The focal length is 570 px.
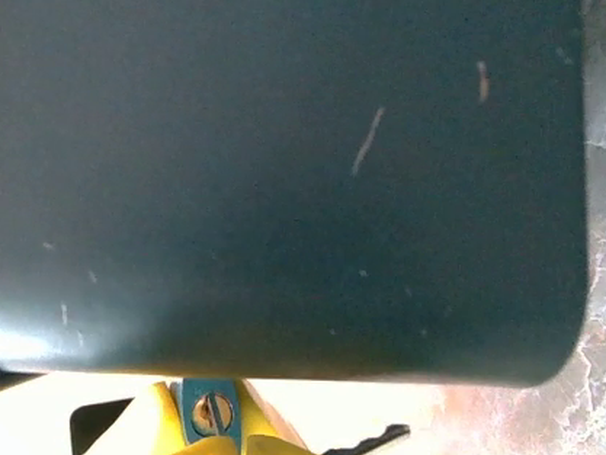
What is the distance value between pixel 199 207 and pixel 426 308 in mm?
25

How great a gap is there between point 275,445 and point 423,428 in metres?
0.27

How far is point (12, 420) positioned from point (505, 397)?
2.341 ft

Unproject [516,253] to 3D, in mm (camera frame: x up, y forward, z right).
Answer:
(-3, 60, 21)

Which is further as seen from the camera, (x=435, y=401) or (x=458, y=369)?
(x=435, y=401)

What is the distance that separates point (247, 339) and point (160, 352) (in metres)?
0.01

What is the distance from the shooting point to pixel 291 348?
6.1cm

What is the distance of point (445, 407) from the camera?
277mm

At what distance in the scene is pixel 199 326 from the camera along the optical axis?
6.0 centimetres

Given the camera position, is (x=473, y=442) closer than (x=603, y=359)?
No

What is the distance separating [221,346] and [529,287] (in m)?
0.03

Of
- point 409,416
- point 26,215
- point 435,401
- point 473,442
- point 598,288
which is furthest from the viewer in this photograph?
point 409,416

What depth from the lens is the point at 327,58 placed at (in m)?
0.06

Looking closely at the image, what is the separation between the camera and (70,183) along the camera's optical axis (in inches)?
2.24

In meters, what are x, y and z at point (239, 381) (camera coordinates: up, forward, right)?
(-0.031, 0.114, -0.013)

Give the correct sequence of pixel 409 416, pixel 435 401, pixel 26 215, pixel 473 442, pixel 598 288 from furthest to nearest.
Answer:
pixel 409 416, pixel 435 401, pixel 473 442, pixel 598 288, pixel 26 215

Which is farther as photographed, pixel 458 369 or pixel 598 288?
pixel 598 288

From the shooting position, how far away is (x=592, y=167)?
12.0 cm

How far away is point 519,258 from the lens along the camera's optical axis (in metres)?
0.06

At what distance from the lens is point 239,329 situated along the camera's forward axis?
0.06 m

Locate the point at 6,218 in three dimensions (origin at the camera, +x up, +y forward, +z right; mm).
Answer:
(1, 57, -31)

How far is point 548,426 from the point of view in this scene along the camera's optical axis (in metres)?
0.18
